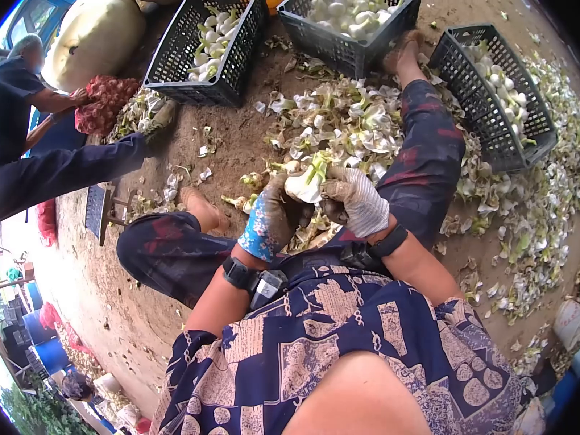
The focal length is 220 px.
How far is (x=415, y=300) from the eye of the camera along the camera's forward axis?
22.9cm

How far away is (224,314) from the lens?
30.2 cm

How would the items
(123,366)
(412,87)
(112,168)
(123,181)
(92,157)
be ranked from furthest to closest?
1. (123,366)
2. (123,181)
3. (112,168)
4. (92,157)
5. (412,87)

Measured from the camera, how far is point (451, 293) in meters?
0.262

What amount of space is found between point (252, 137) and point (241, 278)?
53.6cm

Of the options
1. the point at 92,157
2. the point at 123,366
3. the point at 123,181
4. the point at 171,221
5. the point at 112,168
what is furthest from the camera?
the point at 123,366

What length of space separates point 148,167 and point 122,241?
25.14 inches

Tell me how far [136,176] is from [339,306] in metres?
1.009

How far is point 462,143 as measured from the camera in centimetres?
32.7

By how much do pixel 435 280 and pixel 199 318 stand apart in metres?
0.358

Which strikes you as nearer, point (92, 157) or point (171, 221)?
point (171, 221)

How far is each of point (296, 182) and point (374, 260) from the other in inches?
6.58

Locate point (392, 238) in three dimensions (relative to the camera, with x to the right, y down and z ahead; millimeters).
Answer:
(150, 30, 299)

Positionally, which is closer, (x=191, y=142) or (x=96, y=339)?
(x=191, y=142)

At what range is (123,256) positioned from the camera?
307 mm

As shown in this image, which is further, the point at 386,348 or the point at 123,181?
the point at 123,181

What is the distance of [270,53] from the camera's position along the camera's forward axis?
0.650m

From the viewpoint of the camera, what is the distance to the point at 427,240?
0.405 m

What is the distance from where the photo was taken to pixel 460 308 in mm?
229

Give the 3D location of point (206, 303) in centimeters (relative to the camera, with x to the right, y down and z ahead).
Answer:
(-12.5, 13.1, 30.4)

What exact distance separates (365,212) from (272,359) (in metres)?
0.210

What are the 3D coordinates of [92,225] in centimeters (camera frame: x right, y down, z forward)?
(-91.4, 3.5, 73.2)

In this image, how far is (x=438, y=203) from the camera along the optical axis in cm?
36.3
